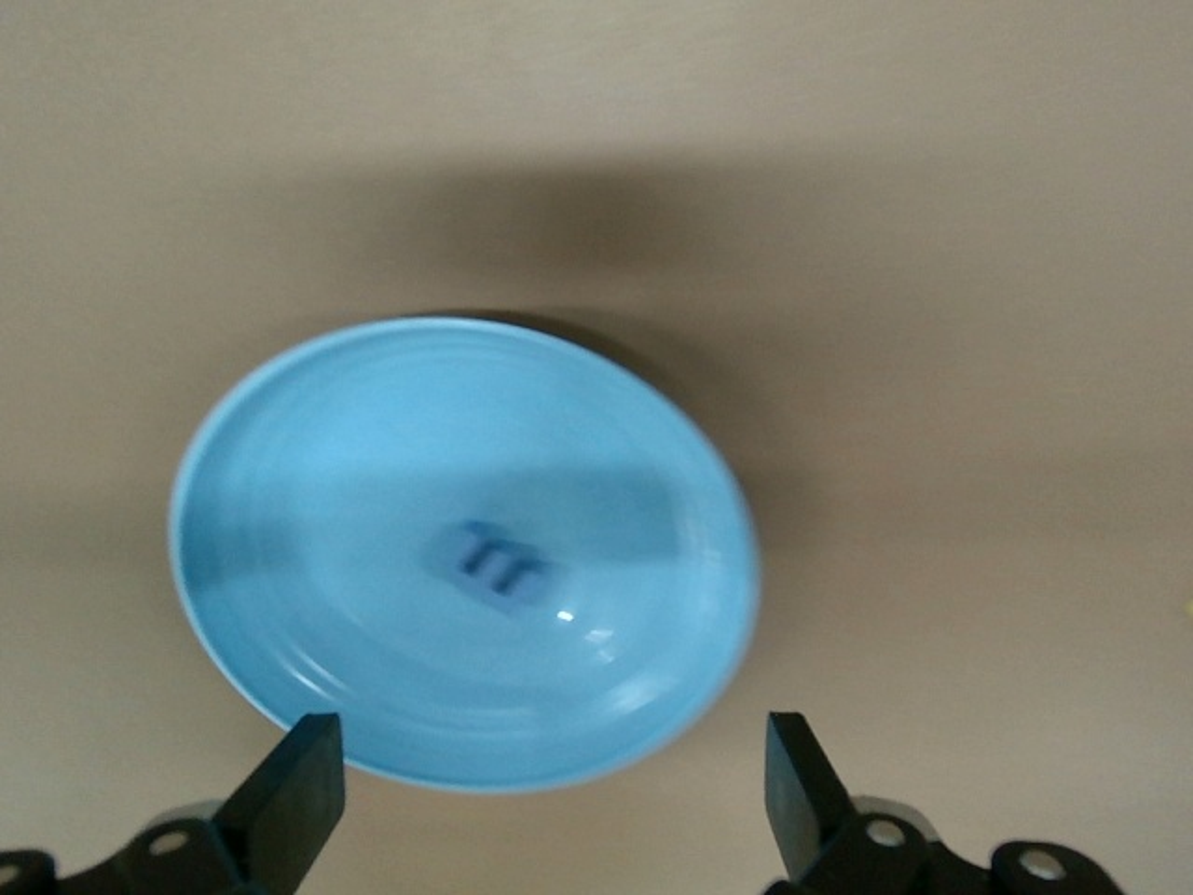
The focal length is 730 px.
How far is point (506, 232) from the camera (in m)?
0.219
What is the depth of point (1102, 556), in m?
0.272
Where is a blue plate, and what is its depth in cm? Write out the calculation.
Position in the image: (319, 467)
Edges: (170, 555), (755, 555)
Size in the image = 755 - 170 = 585 px
True size ≈ 19.5 cm
Distance from the camera = focal length × true size / size in the image = 730 × 19.5 / 585 = 24.3 cm
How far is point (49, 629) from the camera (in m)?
0.285
